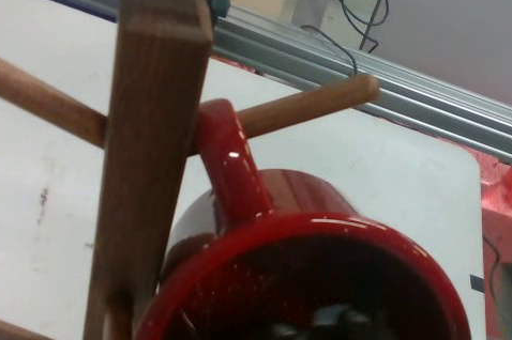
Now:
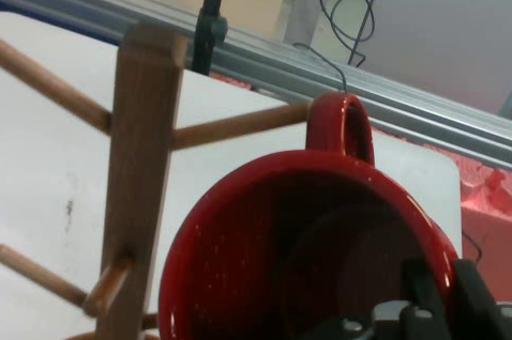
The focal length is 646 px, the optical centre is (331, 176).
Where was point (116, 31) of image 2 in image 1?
[110, 7]
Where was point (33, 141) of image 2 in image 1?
[7, 121]
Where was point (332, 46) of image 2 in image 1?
[343, 30]
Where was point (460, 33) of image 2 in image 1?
[479, 20]
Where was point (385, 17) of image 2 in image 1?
[400, 1]
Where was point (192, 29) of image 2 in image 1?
hidden
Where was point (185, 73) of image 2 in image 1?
hidden
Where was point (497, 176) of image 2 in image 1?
out of view
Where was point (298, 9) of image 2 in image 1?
out of view
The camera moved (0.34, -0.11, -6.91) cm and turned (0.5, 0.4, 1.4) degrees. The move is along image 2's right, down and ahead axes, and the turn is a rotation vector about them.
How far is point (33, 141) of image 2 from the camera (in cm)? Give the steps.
Match in image 1: (7, 121)
Lens distortion: small
Without the rotation = (7, 121) rotated by (-0.5, -0.4, -1.4) degrees = (0, 134)
Shift in x = 0 − 33 = -33 px
Pixels from centre = 0 − 331 = -331 px
Depth = (focal length × move right − pixels from centre × move ahead) ÷ shift = (646 × 0.34 − (-331) × (-6.91)) ÷ (-33) = (219.64 − 2287.21) ÷ (-33) = -2067.57 ÷ (-33) = 62.7 cm
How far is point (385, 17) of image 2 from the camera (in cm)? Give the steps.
Match in image 1: (400, 1)
Lens distortion: small
Without the rotation = (400, 1) rotated by (-0.5, -0.4, -1.4) degrees = (391, 6)
Shift in y = 6 − 17 = -11 px
Pixels from centre = 6 − 176 = -170 px
Depth = (focal length × move down − pixels from centre × move ahead) ÷ shift = (646 × (-0.11) − (-170) × (-6.91)) ÷ (-11) = (-71.06 − 1174.7) ÷ (-11) = -1245.76 ÷ (-11) = 113.3 cm
